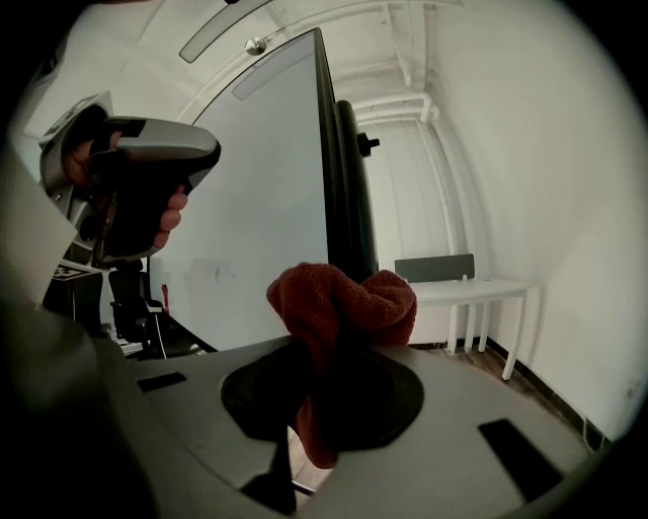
Estimate the true distance between the spot at pixel 431,194 and the spot at pixel 394,167. Use m.
Answer: about 0.54 meters
Estimate the true distance between the spot at pixel 457,312 and the spot at pixel 461,288. Use m.
Answer: about 0.53 meters
Estimate the true distance between the spot at pixel 443,223 and the spot at pixel 420,234. Use m.
Answer: about 0.29 meters
Give the depth of the spot at pixel 461,288 relative to the camera. Use m.
Answer: about 0.92 meters
Is the gap between the camera and the spot at pixel 457,312 smaller than 0.8 meters? Answer yes or no.
Answer: no
How far from the camera would you say the spot at pixel 420,234 is (m)?
Answer: about 1.46 meters
Relative to the camera, is the spot at pixel 394,167 nearer than the spot at pixel 443,223? Answer yes or no.
Answer: no
